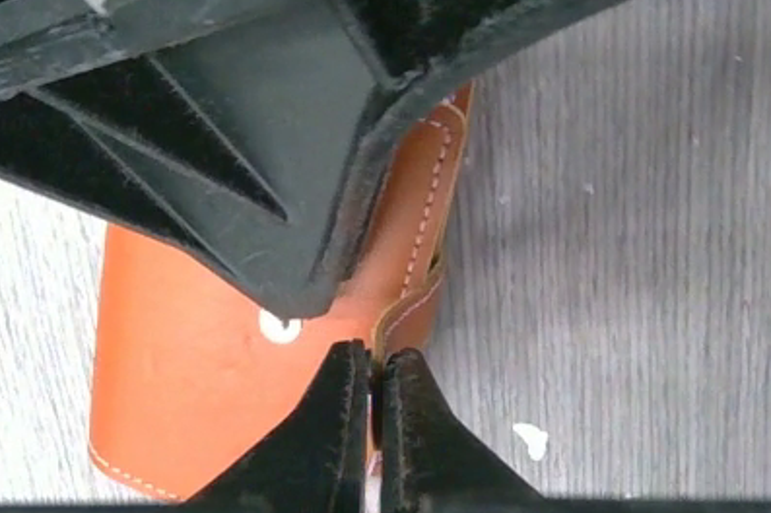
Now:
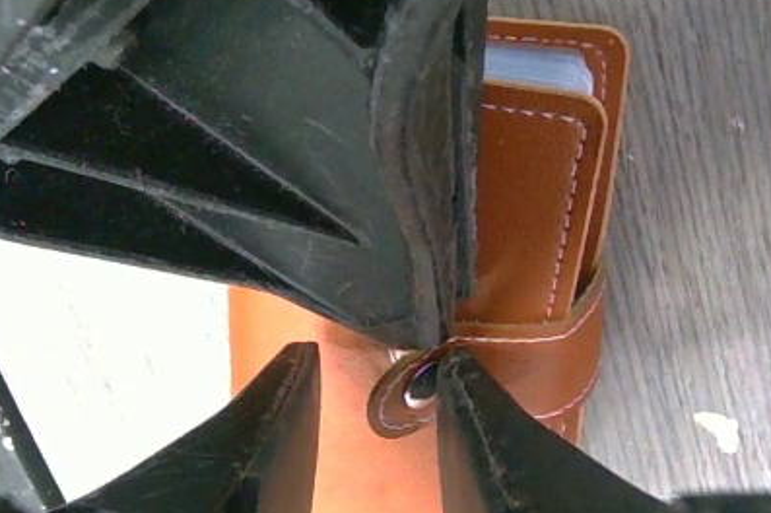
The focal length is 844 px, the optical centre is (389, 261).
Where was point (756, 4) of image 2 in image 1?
[617, 98]
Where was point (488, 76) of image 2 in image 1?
hidden
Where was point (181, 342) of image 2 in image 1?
[47, 306]
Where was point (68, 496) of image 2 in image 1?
out of view
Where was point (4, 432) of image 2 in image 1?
out of view
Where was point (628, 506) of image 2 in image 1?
on the gripper
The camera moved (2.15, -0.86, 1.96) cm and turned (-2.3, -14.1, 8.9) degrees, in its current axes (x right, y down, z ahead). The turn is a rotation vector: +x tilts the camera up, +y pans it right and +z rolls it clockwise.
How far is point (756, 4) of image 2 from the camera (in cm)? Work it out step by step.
In image 1: (617, 98)
Lens distortion: small
Corrected for the turn = (617, 98) rotated by (2.3, 14.1, -8.9) degrees = (828, -11)
Parallax in x = 828 - 756 = 72 px
Pixels from centre = 828 - 389 = 439 px
Depth = (focal length * move right - pixels from centre * move ahead) / parallax = (844 * 2.15 - 439 * 1.96) / 72 = (1814.6 - 860.44) / 72 = 954.16 / 72 = 13.3 cm
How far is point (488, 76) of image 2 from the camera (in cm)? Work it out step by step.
In image 1: hidden, so can't triangulate
Depth by eye: about 13.2 cm
